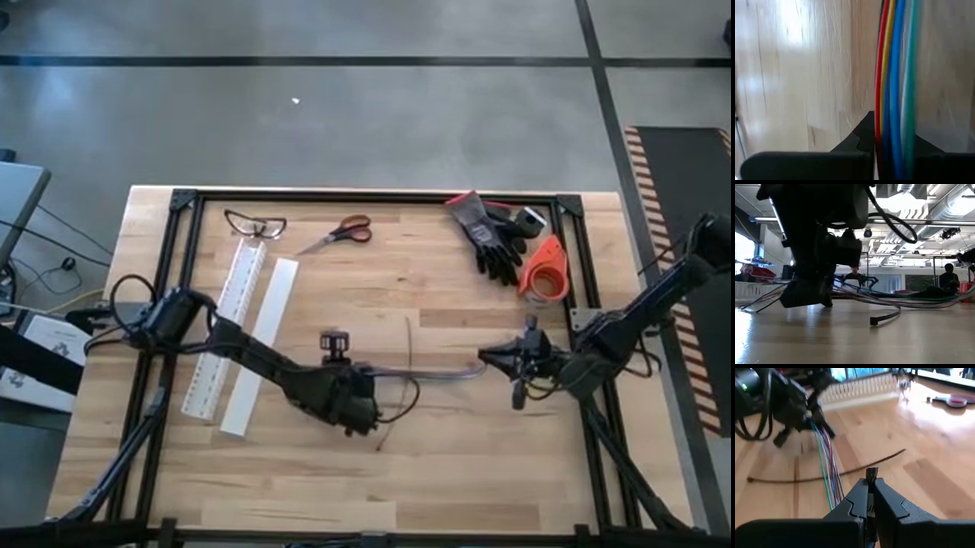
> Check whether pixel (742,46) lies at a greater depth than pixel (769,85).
Yes.
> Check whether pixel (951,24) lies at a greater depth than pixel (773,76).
No.
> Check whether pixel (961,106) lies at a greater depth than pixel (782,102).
No.
